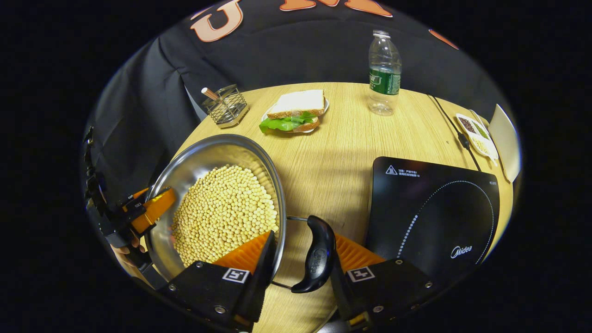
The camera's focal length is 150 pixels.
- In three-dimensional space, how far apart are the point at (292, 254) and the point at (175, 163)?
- Around 248 mm
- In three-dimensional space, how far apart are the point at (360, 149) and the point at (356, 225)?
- Around 136 mm
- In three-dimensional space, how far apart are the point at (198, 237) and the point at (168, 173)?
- Around 137 mm
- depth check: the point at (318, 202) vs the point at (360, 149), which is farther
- The point at (360, 149)
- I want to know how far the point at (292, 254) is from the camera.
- Around 168 mm
